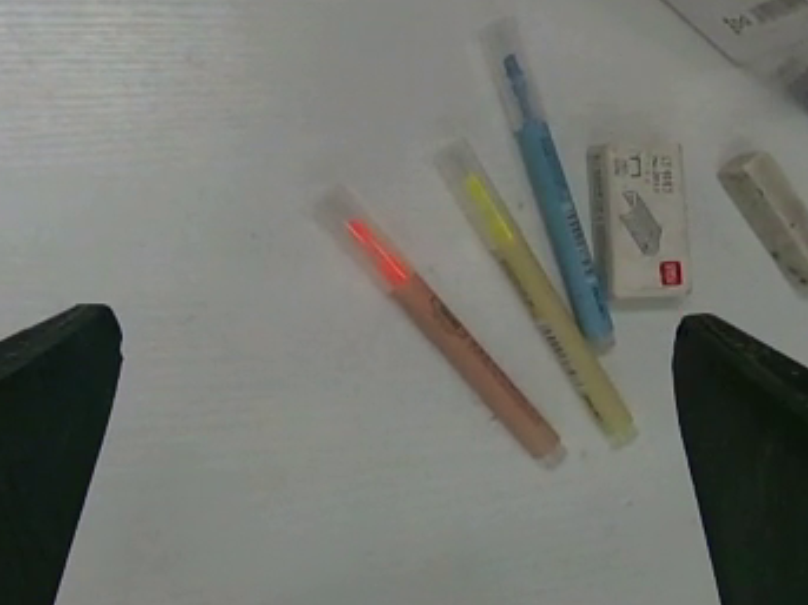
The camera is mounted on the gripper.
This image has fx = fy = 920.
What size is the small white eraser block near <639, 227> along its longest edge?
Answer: 5.3 cm
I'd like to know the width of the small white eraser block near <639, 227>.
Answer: 3.2 cm
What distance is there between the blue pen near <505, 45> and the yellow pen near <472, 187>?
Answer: 5.2 cm
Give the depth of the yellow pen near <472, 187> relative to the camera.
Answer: 31.3 cm
